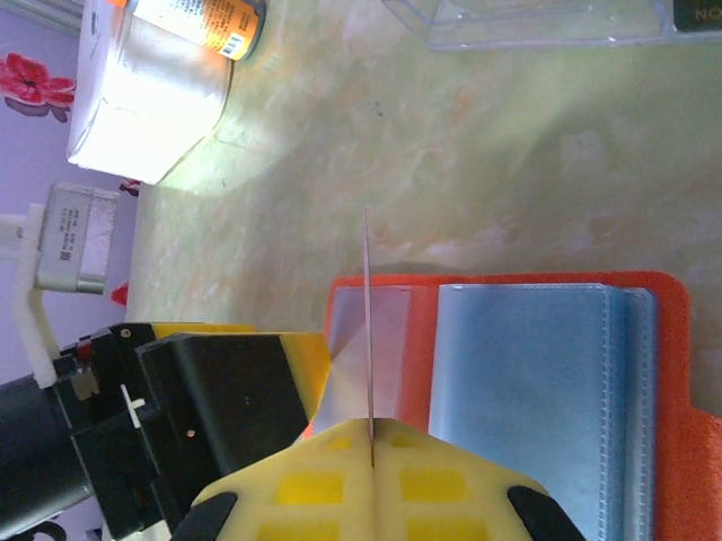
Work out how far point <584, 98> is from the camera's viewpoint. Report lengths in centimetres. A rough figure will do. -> 13
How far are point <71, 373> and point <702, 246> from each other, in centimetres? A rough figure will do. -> 20
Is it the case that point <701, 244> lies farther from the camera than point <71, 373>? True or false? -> False
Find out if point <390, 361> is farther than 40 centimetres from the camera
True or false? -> False
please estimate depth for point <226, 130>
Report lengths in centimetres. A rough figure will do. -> 37
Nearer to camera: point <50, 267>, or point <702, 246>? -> point <702, 246>
